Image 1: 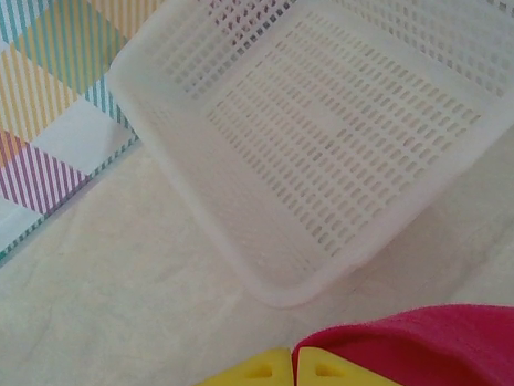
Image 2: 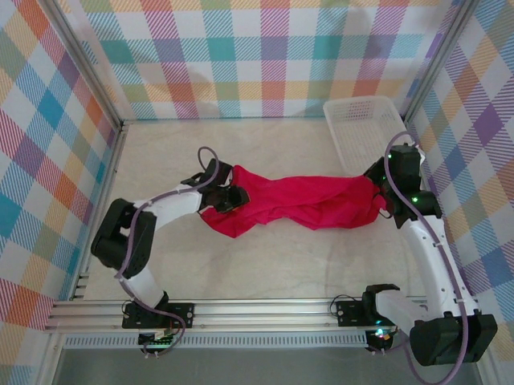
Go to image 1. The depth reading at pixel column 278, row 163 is 42.9 cm.
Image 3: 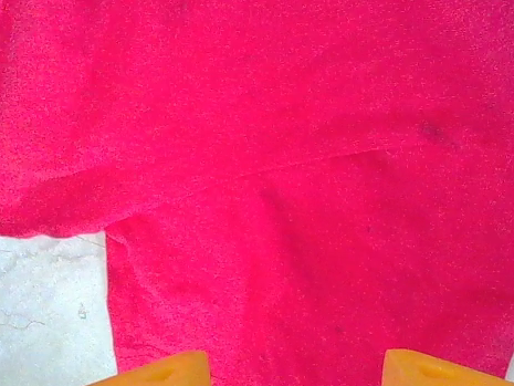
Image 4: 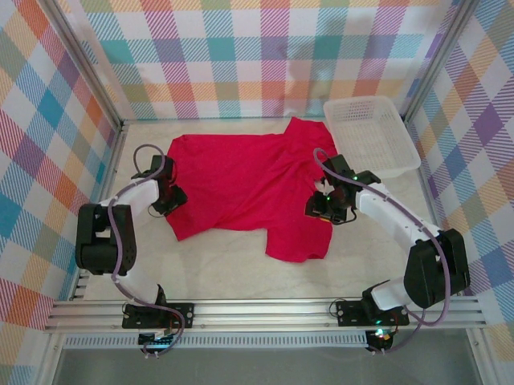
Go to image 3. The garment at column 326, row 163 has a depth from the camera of 17.5 cm.
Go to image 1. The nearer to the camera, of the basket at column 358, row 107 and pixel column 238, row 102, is the basket at column 358, row 107.
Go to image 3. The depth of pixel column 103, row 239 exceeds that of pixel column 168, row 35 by 5.3 cm.
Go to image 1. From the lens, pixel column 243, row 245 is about 30.4 cm away.
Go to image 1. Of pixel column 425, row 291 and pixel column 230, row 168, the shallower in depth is pixel column 425, row 291.
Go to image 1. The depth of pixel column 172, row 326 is 42.1 cm.
